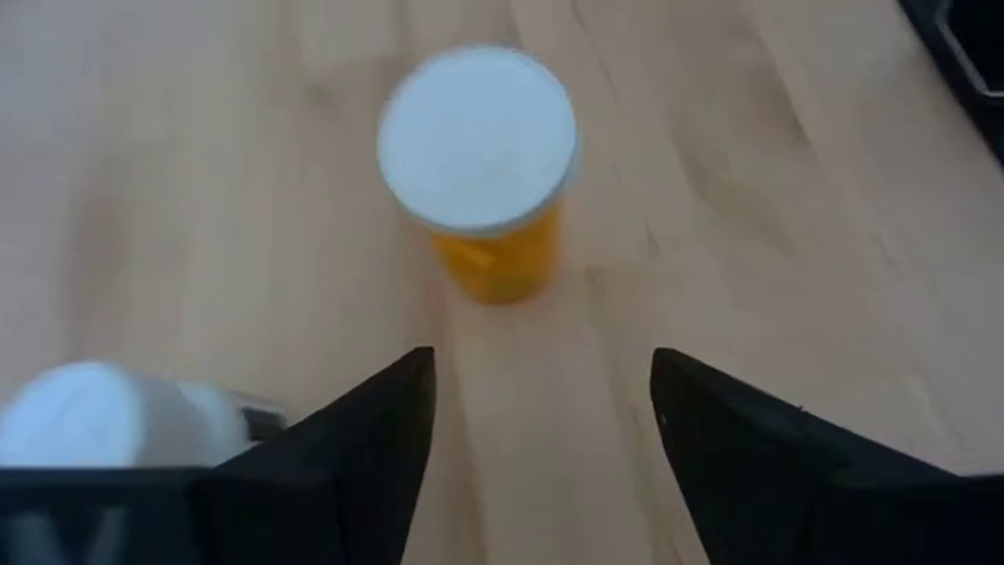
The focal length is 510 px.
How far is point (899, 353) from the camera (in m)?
0.163
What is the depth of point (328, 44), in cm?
22.6
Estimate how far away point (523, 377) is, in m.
0.168
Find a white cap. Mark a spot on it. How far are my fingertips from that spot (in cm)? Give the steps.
Where the fingertips would meet: at (552, 376), depth ~ 11.0 cm
White cap: at (479, 138), depth ~ 11.3 cm
Forward = object depth - fingertip depth = 11.3 - 11.0 = 0.3 cm
Right of the fingertips ~ -1.6 cm
Down from the fingertips ~ -5.2 cm
Total distance = sqrt(forward**2 + right**2 + down**2) = sqrt(0.3**2 + (-1.6)**2 + (-5.2)**2) = 5.4 cm
